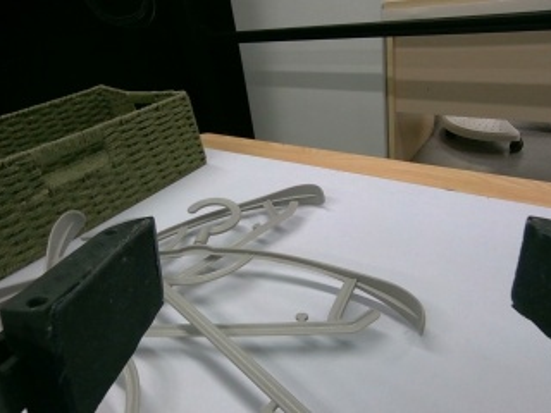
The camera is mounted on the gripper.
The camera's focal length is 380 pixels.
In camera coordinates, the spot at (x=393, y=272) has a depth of 34.0 centimetres.
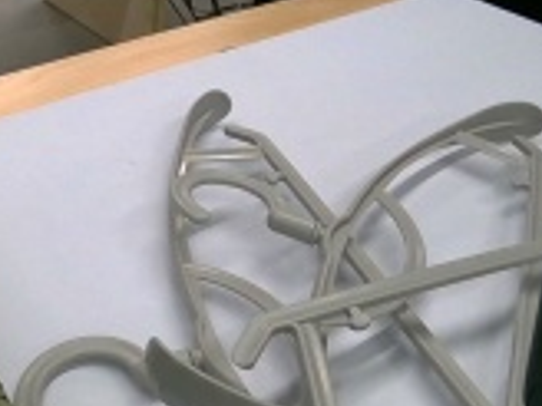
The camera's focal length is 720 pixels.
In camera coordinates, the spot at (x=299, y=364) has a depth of 32.2 centimetres.
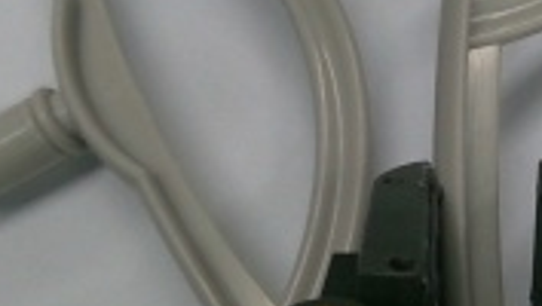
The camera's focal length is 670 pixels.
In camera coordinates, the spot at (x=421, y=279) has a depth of 6.9 centimetres.
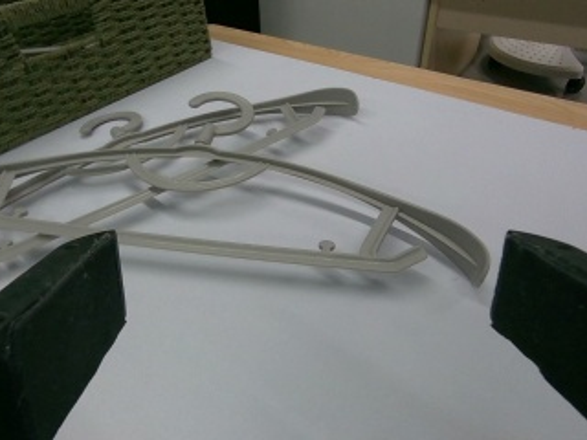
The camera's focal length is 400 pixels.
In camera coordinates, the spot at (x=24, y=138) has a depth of 39.6 centimetres.
